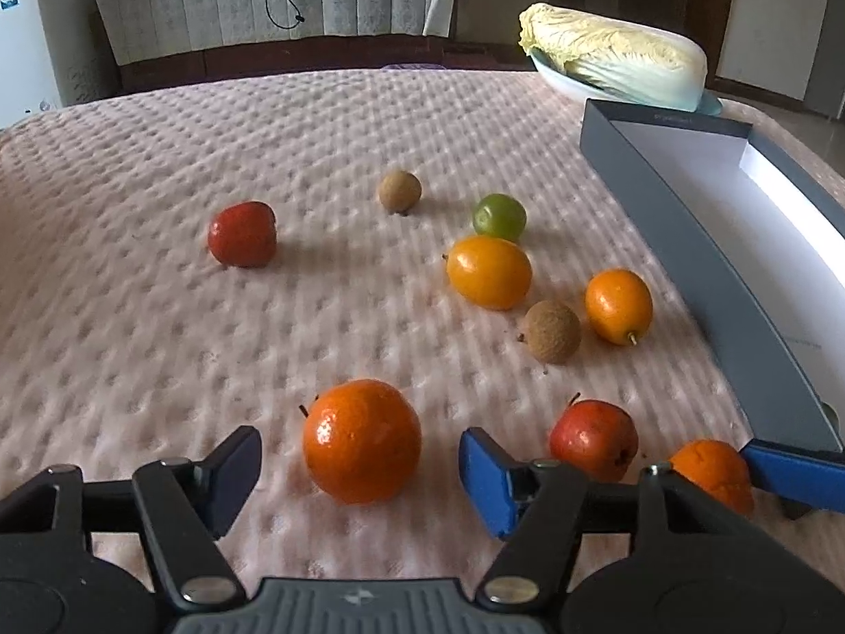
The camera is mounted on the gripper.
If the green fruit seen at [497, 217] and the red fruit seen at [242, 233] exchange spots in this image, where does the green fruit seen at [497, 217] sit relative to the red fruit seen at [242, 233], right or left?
left
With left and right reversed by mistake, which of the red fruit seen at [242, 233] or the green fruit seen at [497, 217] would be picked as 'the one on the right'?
the red fruit
